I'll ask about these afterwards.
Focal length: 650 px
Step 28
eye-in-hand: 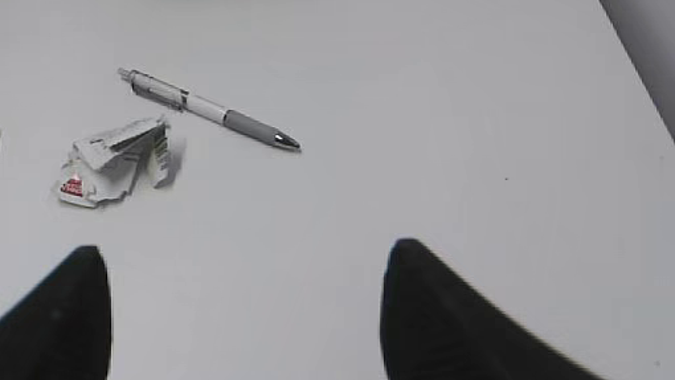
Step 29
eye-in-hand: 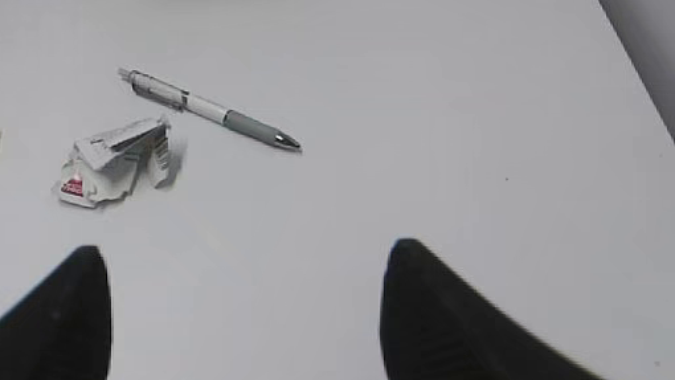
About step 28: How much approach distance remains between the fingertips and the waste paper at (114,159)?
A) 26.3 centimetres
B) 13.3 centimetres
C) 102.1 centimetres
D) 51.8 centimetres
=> A)
